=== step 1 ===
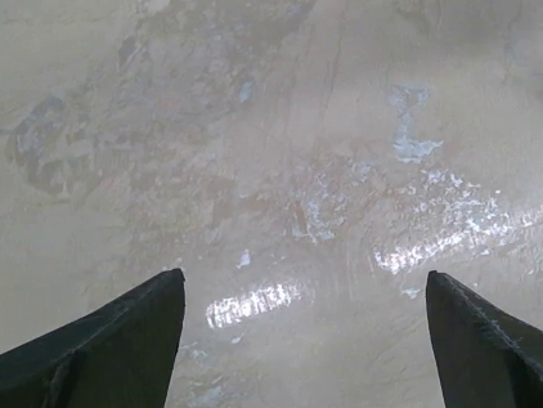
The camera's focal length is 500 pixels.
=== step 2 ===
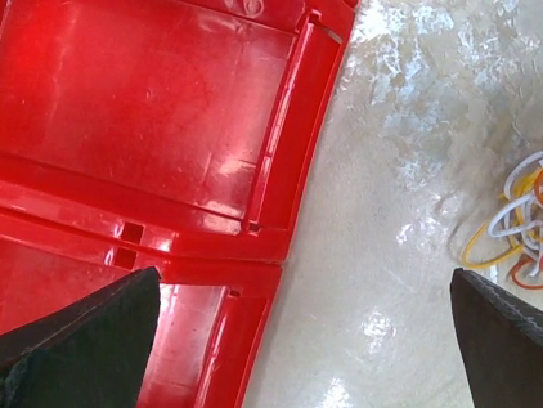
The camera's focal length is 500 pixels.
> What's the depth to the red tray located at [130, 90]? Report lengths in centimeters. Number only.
26.3
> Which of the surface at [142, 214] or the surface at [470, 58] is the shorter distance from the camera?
surface at [142, 214]
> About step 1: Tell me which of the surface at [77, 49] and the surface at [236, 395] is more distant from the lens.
surface at [77, 49]
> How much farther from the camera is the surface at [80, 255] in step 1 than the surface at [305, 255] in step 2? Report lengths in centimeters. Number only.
9.4
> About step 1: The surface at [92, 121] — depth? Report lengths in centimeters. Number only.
37.8
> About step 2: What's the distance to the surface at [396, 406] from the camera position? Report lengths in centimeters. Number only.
26.4
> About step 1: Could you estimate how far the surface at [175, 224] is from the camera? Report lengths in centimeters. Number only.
34.9
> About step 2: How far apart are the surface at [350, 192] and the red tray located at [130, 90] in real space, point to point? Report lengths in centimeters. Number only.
12.3
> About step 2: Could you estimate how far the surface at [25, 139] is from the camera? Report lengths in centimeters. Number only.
26.7
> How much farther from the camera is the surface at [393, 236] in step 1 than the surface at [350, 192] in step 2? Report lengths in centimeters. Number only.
6.1
